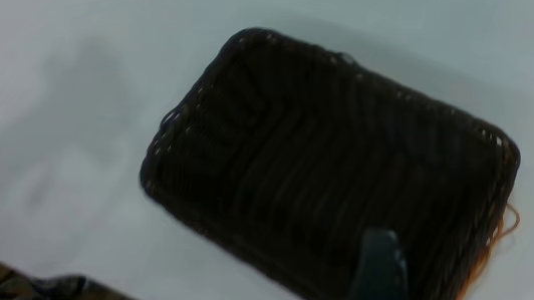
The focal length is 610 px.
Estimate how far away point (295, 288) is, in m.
0.50
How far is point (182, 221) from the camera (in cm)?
54.5
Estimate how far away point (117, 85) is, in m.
0.78
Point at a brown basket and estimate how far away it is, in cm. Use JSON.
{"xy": [464, 230], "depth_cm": 48.5}
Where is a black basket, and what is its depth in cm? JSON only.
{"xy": [321, 180], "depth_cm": 65.1}
